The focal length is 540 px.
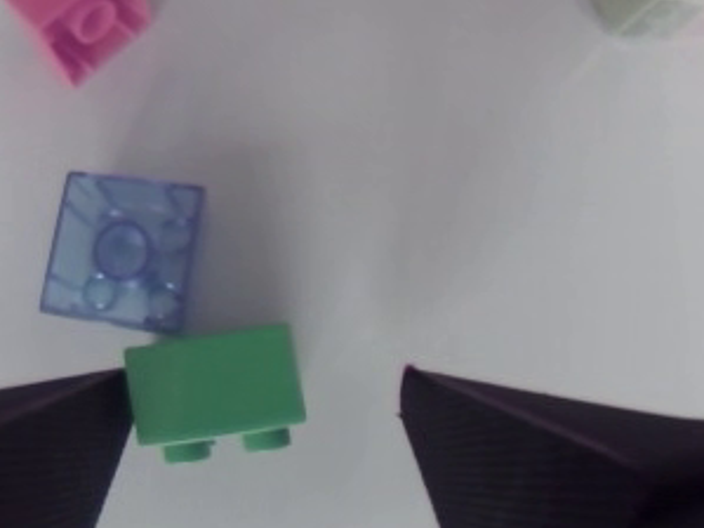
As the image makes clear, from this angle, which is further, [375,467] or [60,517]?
[375,467]

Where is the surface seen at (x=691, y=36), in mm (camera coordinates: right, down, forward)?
(144, -89, 174)

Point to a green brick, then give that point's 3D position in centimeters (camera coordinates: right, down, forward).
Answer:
[220, 385], at (-2.4, 2.2, 9.4)

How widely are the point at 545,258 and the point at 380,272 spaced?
0.159ft

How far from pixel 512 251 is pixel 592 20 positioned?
3.84 inches

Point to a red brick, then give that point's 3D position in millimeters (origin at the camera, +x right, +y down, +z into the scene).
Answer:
(78, 5), at (-66, -65, 109)

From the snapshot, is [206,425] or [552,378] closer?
[206,425]

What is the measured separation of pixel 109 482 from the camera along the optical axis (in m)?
0.095

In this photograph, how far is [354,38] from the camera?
14.7 cm

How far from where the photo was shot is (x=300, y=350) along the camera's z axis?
0.128 meters

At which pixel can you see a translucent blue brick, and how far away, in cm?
[123, 251], 10.4 cm

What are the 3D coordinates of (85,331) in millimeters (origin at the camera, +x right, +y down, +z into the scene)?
(-65, 17, 119)

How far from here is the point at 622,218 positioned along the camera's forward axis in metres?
0.153

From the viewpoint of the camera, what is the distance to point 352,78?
0.144 m

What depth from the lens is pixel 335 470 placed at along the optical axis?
0.409 feet

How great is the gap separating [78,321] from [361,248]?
73mm

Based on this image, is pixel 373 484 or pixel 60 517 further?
pixel 373 484

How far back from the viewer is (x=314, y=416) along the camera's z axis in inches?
4.96

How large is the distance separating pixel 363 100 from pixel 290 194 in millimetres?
35

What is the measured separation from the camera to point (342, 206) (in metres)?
0.137
